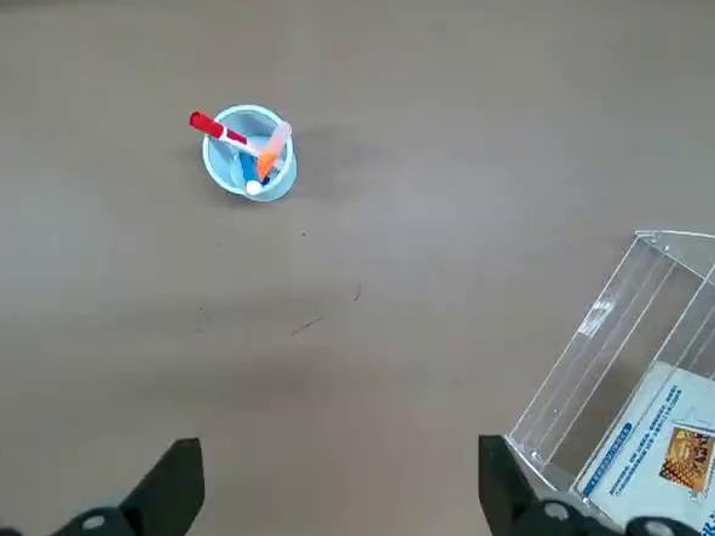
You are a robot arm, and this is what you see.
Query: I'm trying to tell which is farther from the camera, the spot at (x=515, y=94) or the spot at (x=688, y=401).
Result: the spot at (x=515, y=94)
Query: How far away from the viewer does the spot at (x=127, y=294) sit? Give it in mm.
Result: 577 mm
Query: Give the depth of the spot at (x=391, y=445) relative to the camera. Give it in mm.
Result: 589 mm
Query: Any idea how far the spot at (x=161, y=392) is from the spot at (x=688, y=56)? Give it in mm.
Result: 779 mm
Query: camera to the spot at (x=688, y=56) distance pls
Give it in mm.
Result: 574 mm
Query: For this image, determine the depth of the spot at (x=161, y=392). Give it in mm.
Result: 581 mm
